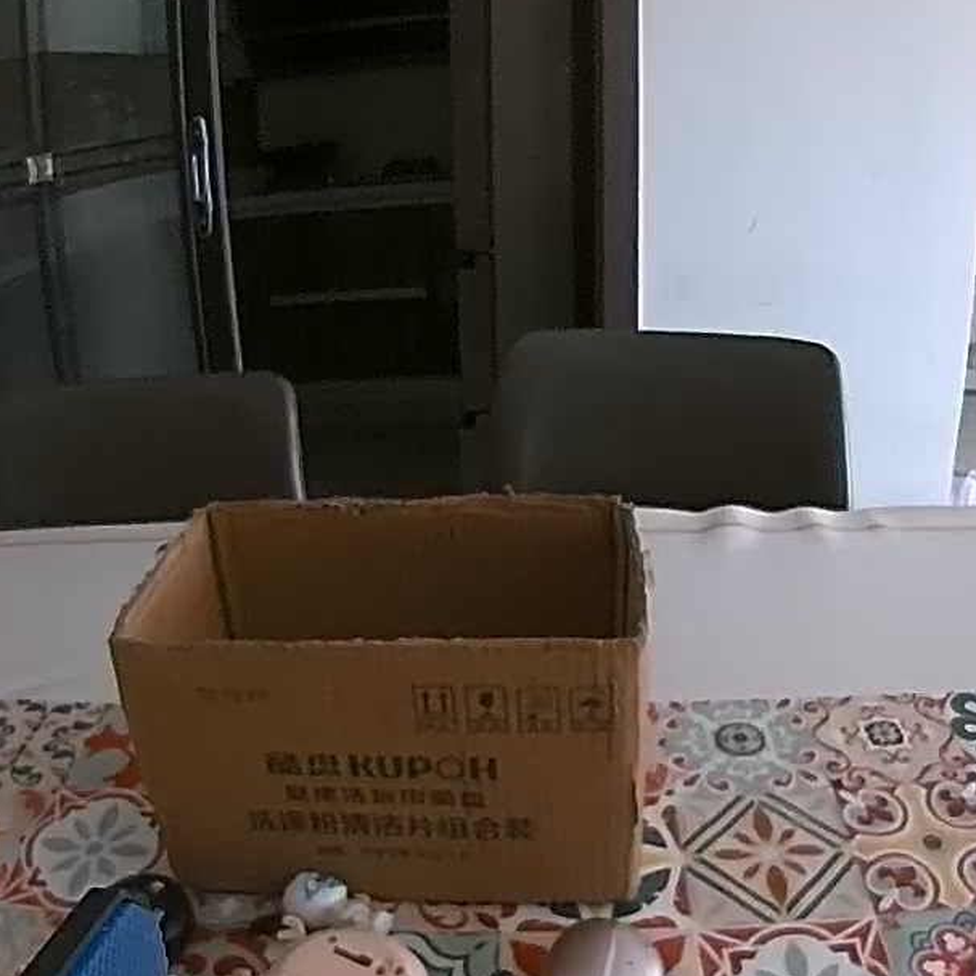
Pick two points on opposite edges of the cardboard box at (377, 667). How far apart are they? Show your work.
Physical span ≈ 20.2 cm
Edge pixels: (372, 894), (382, 500)
Span in pixels = √((382 - 372)² + (894 - 500)²) = 394 px
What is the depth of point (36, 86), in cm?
147.2
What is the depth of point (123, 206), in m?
1.60
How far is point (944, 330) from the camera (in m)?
1.63
